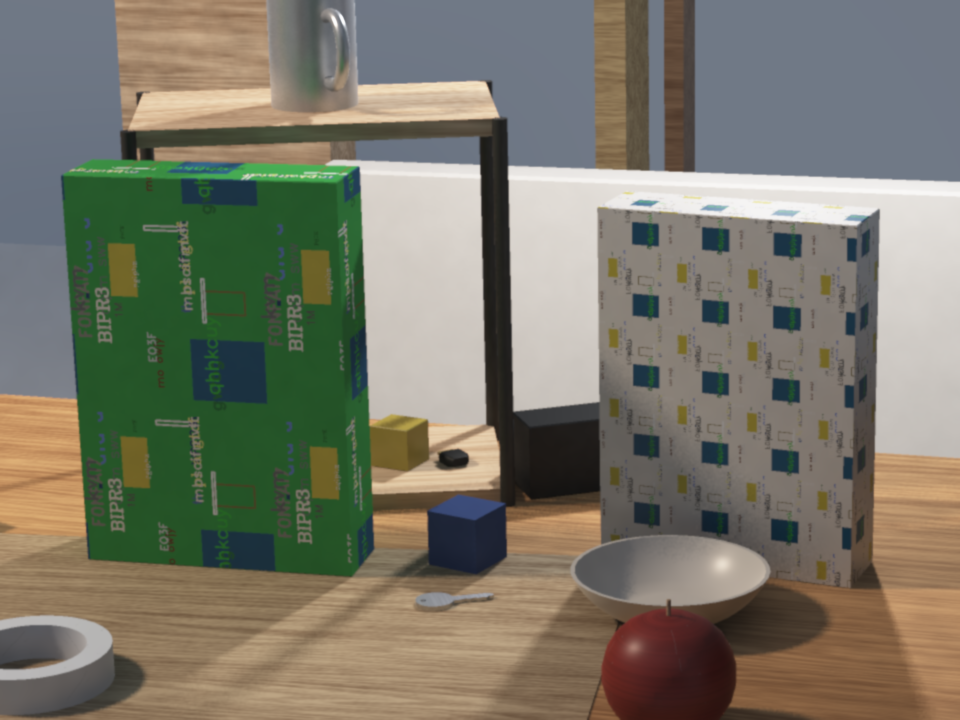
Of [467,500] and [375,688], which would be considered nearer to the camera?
[375,688]

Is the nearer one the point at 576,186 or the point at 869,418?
the point at 869,418

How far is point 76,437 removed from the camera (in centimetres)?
213.6

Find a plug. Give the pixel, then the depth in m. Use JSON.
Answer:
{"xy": [453, 457], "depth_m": 1.986}

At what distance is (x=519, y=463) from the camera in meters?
1.97

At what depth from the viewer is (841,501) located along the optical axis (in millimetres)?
1736

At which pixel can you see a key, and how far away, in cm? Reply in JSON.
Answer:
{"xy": [446, 600], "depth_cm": 173.6}

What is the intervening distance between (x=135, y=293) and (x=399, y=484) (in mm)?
295

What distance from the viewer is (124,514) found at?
1823 mm

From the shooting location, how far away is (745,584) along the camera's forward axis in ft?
5.62

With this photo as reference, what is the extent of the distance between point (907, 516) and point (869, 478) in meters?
0.14

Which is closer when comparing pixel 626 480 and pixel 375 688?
pixel 375 688

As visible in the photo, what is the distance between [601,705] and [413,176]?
153.9cm

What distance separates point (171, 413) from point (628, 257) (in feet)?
1.14

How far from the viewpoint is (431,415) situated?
3.11m

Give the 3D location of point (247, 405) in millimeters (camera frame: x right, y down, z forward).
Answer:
(-166, 32, 1776)

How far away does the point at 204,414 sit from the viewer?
1786 millimetres

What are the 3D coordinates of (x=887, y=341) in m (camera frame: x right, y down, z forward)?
(0.478, -0.022, 2.919)

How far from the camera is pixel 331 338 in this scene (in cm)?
174.6
